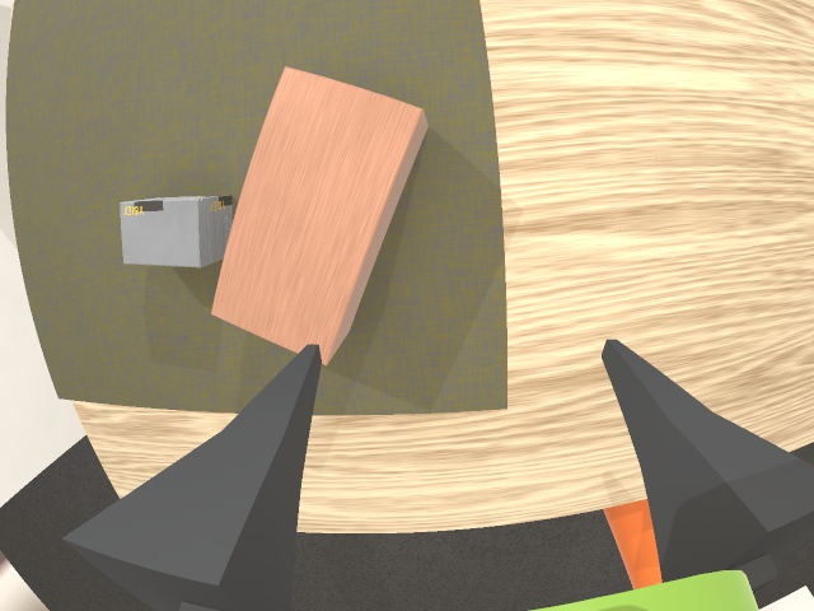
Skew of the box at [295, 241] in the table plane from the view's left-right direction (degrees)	69 deg
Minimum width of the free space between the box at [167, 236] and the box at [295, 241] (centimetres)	2 centimeters
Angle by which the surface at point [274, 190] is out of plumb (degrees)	90 deg
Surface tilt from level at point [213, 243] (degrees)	90 deg
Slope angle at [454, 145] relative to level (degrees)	0 deg
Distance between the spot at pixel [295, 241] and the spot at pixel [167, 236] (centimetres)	9 centimeters
